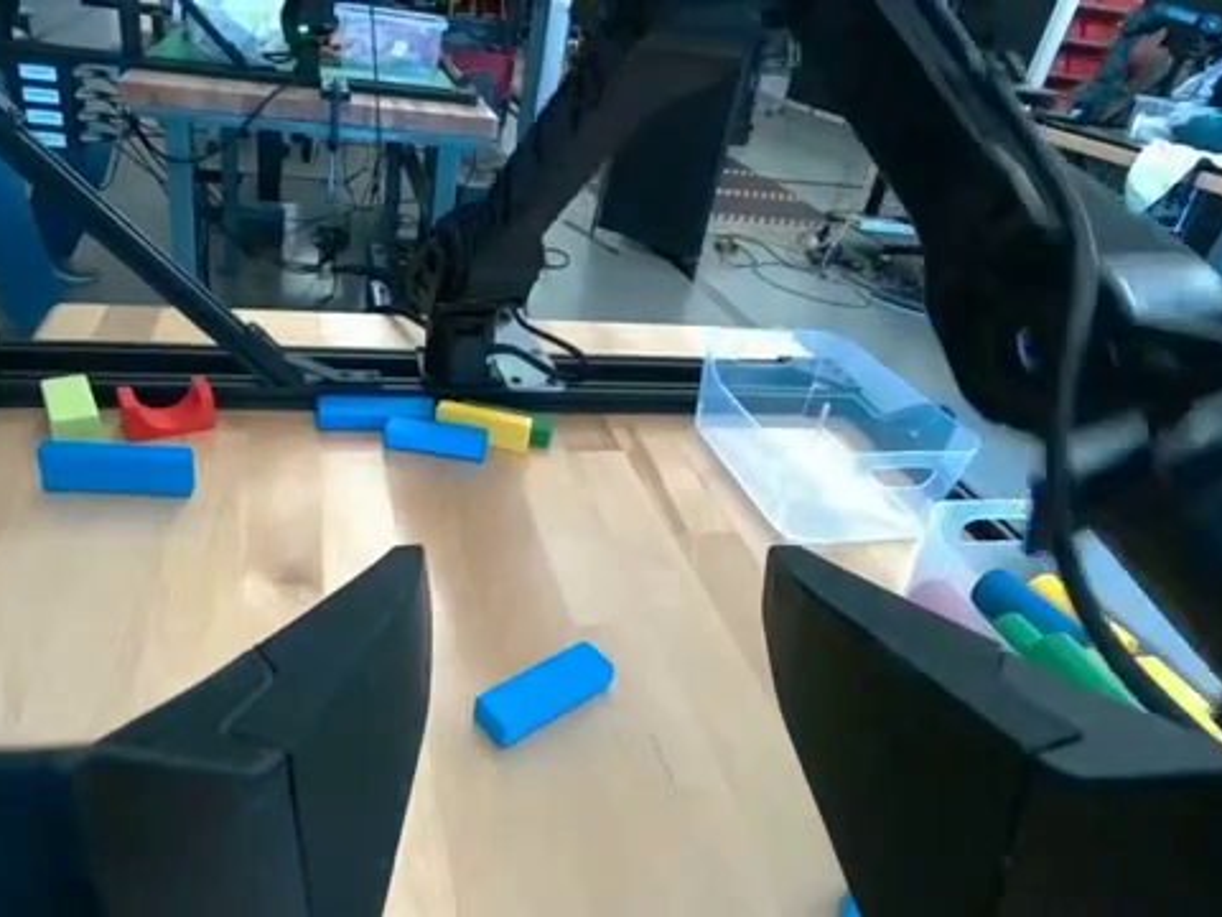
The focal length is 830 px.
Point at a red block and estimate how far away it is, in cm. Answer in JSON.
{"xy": [192, 416], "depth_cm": 59.5}
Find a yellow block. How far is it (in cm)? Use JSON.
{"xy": [507, 424], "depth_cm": 63.3}
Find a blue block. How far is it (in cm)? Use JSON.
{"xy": [525, 701], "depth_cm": 41.2}
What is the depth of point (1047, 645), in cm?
43.6
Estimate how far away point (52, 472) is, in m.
0.510
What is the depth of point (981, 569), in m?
0.520
